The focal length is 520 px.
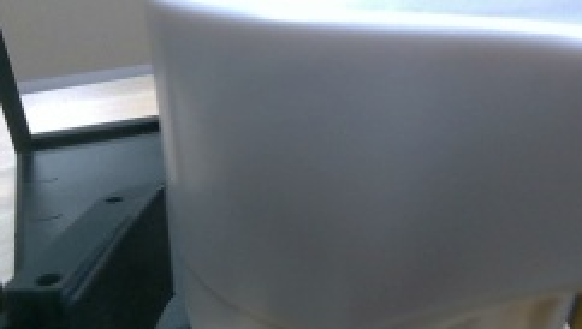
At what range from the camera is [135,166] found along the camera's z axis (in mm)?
242

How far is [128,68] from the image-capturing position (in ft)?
4.669

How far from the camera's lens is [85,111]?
347 mm

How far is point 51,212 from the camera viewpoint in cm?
21.3

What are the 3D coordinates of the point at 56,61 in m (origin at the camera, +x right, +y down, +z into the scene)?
(-0.585, -0.259, 1.340)

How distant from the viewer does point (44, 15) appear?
50.39 inches

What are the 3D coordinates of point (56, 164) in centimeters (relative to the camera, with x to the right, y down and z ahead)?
(-10.9, 0.0, 24.8)

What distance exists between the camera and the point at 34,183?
23.5 centimetres

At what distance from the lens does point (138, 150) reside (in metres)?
0.258

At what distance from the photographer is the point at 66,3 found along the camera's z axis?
50.70 inches

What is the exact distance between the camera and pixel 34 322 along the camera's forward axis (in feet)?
0.205

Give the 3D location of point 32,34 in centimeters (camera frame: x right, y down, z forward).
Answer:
(-62.0, -31.2, 129.0)
